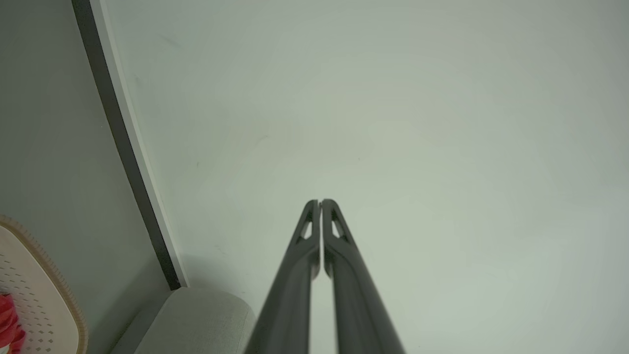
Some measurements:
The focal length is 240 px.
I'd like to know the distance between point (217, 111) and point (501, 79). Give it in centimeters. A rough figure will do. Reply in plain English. The distance from point (217, 111) to point (501, 79) is 64 centimeters.
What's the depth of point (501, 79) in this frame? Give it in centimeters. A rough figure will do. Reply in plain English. Point (501, 79) sits 51 centimeters from the camera.
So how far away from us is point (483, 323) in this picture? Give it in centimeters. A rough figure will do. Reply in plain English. Measured from the camera, point (483, 323) is 89 centimeters away.
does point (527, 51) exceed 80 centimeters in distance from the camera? nope
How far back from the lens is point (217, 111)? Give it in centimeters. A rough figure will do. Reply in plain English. The estimated depth of point (217, 111) from the camera is 55 centimeters.
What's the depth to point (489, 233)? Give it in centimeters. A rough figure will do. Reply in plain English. The photo places point (489, 233) at a depth of 70 centimeters.
